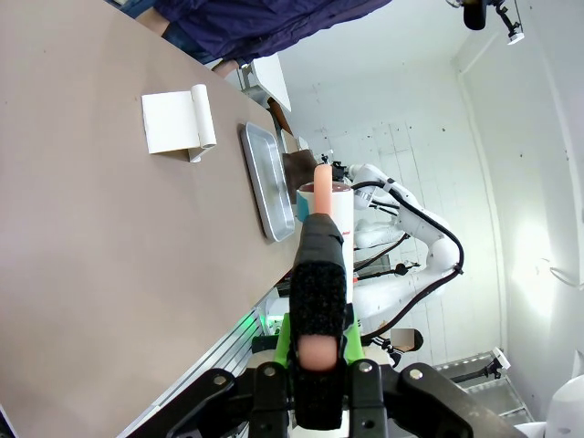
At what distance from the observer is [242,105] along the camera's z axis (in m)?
0.976

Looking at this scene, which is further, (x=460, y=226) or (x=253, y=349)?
(x=460, y=226)

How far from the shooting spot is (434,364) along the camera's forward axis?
149.17 inches

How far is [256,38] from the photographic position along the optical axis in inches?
31.95

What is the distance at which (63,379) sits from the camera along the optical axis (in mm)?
246

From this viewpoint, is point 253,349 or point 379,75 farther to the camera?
point 379,75

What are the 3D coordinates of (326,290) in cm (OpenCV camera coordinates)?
(1.0, 2.0, 9.9)

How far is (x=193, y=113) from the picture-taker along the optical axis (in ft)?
1.680

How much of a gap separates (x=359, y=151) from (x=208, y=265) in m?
3.451

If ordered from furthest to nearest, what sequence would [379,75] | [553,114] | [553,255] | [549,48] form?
[379,75], [553,255], [553,114], [549,48]

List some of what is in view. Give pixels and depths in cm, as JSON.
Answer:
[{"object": "table", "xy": [91, 255], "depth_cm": 33.3}]

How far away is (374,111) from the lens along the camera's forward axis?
367.3 cm

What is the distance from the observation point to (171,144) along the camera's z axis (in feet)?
1.619

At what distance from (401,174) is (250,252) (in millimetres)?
3250

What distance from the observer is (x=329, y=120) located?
3829 mm

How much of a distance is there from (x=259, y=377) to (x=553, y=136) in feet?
8.717

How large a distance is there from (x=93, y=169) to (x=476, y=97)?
3750 mm

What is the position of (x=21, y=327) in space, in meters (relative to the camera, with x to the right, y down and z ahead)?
(-0.248, 0.094, 0.218)
